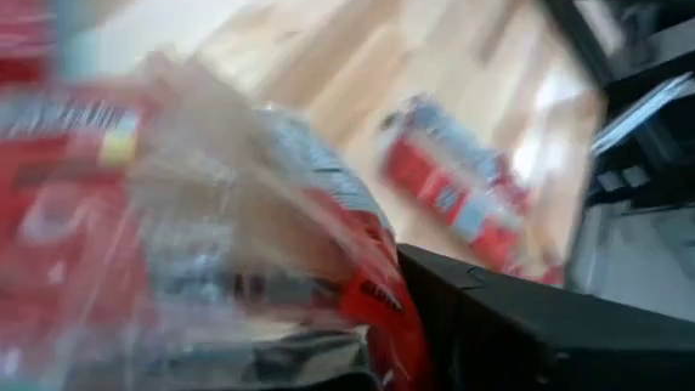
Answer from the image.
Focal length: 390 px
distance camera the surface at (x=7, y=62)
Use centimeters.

Maybe 22.7 cm.

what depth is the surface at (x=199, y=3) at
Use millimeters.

About 318 mm.

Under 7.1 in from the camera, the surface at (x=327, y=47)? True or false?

False

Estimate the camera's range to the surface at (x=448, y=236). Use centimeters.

43.2 cm, roughly.

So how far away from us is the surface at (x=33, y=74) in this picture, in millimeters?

Depth: 233 mm.

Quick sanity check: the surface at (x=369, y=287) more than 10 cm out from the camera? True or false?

False

